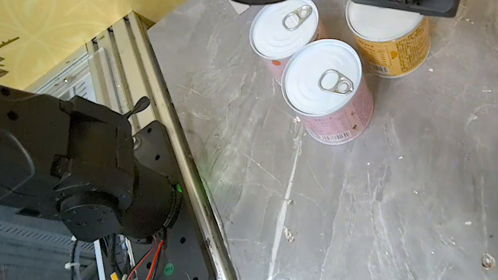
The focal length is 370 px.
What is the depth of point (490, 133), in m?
0.323
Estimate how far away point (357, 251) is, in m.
0.316
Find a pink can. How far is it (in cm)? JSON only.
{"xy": [328, 95], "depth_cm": 32.2}
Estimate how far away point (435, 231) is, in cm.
30.3
